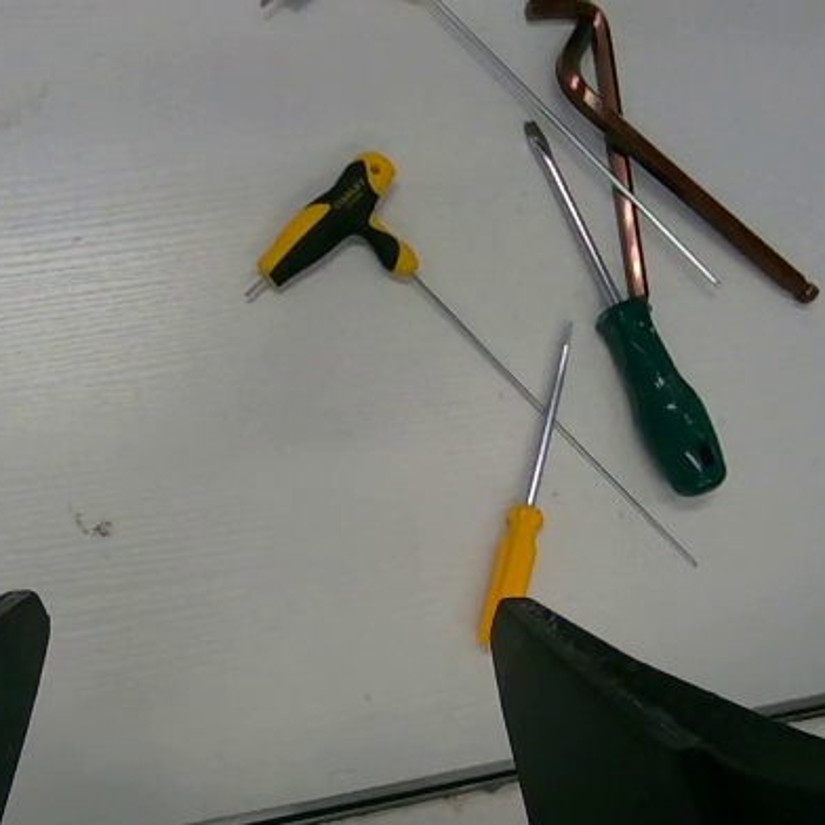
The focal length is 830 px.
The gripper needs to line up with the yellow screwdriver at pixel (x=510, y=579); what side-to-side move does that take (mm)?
That's 102 mm right.
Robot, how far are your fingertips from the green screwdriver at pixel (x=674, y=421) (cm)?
That's about 29.4 cm.
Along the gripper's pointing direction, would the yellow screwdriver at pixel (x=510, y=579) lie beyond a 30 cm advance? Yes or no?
No.
